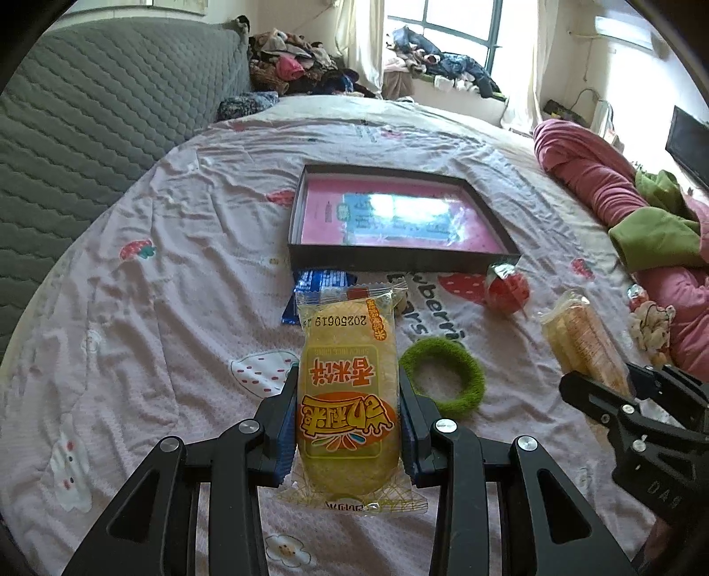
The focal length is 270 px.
Distance of the spot at x=278, y=73 from the lens (m)?
about 1.376 meters

Under 0.12 meters from the camera, the spot at x=506, y=375? (yes/no)
no

Would you say the spot at x=196, y=351 lies more than 0.095 meters from where the camera is? (yes/no)
yes

Has the spot at x=236, y=358 got more than 0.48 meters of space between it and the camera? (yes/no)
no

Checking: how far is the spot at x=555, y=381 from the spot at x=263, y=194 (m)?
about 0.492 meters

Is the spot at x=294, y=84 more than 2.3 meters from where the picture was taken? (yes/no)
no

Does the spot at x=555, y=381 lie beyond 0.4 meters of the camera? (yes/no)
no

What distance separates the spot at x=263, y=194 from the camera (m)?
about 0.421 meters

